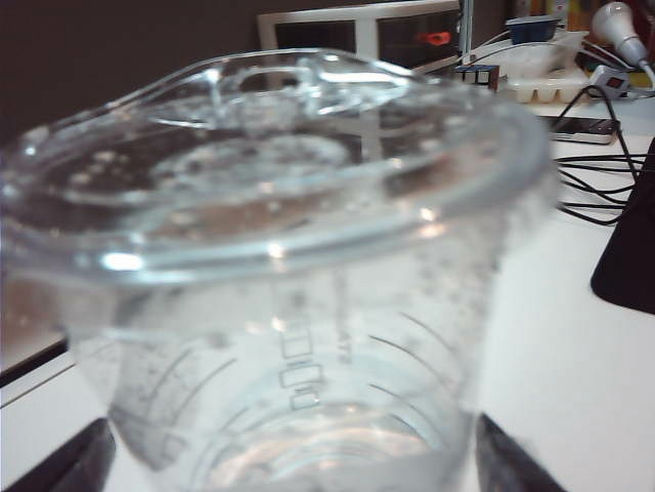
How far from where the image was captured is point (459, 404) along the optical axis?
0.211 m

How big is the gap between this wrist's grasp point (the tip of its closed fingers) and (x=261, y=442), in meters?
0.114

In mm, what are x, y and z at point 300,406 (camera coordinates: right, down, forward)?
(-16, 71, 209)

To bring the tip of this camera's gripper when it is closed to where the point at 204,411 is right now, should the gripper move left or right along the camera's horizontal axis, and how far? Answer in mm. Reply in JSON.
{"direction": "left", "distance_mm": 50}

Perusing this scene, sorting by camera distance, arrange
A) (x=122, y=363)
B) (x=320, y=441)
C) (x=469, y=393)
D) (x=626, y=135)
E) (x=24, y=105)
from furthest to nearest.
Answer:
(x=626, y=135), (x=24, y=105), (x=122, y=363), (x=469, y=393), (x=320, y=441)

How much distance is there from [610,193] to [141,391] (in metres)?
0.362

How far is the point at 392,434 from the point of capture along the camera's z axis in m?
0.198

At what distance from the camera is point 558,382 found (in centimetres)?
21.8

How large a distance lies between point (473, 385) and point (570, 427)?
43 mm

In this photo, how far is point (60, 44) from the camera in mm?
342

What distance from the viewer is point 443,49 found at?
0.444m

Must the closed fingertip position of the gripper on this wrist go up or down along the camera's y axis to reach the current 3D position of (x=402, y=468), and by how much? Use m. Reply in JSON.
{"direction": "down", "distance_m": 0.050}

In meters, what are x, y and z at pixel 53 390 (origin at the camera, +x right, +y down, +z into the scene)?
(-0.145, 0.073, 0.239)

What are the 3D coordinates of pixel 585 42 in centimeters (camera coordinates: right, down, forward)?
(43.8, -35.9, 81.9)

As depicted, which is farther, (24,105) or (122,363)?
(24,105)

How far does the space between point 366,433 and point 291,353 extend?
0.180 feet

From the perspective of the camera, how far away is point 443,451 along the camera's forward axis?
0.626 feet

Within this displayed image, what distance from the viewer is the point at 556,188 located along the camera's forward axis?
41.6 centimetres

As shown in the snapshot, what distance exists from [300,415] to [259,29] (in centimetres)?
39.9

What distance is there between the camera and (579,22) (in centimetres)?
83.6

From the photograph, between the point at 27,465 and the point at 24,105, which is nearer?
the point at 27,465

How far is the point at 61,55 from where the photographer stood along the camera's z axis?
0.345m

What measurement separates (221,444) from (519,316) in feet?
0.564

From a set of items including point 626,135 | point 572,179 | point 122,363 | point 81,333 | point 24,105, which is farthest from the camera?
point 626,135

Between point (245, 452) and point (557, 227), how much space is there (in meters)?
0.280

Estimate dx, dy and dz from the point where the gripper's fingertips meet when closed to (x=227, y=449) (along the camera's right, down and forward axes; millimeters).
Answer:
(-36, 47, 101)
